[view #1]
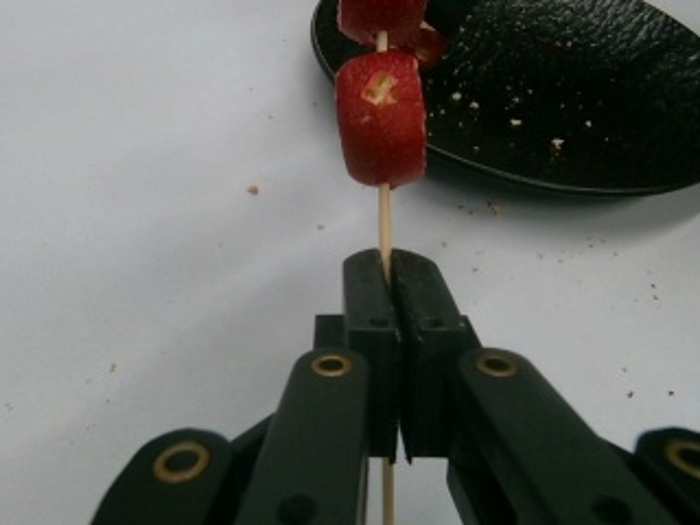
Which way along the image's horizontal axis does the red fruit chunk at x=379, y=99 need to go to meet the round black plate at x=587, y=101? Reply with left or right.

right

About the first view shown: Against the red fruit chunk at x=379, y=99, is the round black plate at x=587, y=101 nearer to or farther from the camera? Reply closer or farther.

farther

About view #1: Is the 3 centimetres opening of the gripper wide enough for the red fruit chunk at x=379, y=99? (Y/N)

Y

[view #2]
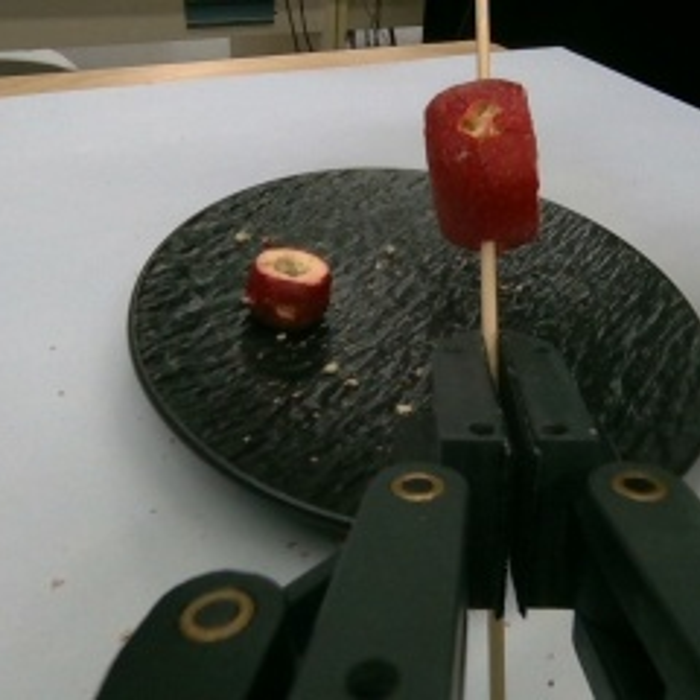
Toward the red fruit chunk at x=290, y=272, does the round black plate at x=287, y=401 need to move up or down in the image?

up

